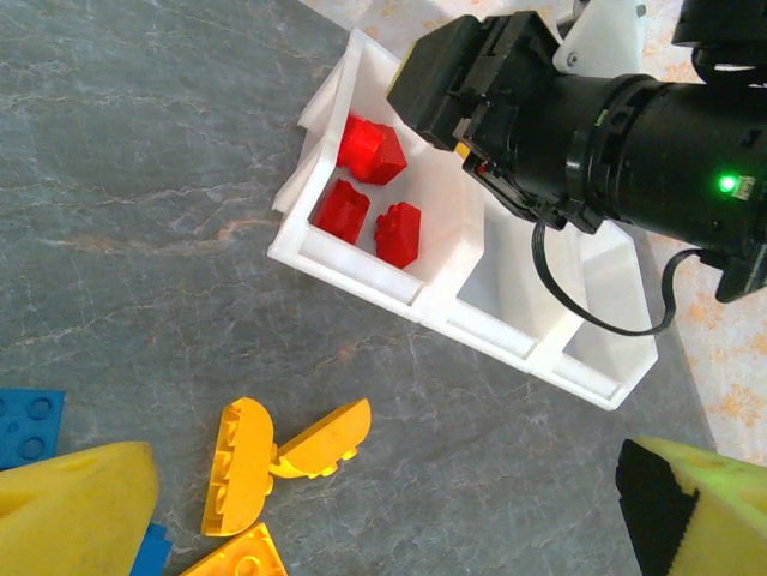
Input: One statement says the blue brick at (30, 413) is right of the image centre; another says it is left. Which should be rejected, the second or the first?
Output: the first
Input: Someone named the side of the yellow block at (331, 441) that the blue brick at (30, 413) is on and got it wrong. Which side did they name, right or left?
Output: right
